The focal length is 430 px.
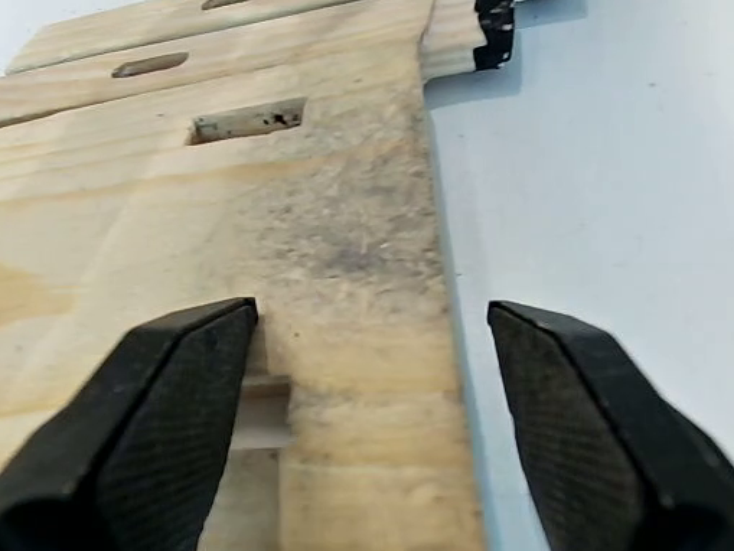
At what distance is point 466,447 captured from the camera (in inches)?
2.99

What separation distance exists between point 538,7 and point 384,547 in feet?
0.646

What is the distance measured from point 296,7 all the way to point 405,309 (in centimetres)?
14.8

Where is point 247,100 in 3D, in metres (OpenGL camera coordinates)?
(-0.039, 0.056, -0.142)

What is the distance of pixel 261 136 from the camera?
0.132m

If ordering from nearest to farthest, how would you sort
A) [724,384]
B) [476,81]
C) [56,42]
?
[724,384]
[476,81]
[56,42]

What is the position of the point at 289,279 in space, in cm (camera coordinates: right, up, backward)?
(-1.8, -0.1, -10.2)

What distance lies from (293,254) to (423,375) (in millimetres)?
44

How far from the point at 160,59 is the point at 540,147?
0.151m

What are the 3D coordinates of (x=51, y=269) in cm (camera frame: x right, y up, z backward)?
(-8.7, 0.2, -12.0)

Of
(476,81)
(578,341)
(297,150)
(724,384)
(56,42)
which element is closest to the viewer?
(578,341)

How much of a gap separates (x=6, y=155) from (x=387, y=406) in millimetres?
169

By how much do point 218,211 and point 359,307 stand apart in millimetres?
52

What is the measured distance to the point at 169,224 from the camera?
120 mm

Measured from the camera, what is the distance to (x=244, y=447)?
88 mm

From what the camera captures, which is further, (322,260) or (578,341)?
(322,260)

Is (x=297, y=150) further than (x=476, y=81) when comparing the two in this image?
No

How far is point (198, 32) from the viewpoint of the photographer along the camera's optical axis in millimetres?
191

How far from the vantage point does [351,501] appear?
0.246 ft

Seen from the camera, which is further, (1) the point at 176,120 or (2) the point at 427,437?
(1) the point at 176,120

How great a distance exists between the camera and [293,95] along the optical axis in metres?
0.137

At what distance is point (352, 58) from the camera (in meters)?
0.143

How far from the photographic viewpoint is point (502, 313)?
0.293 feet
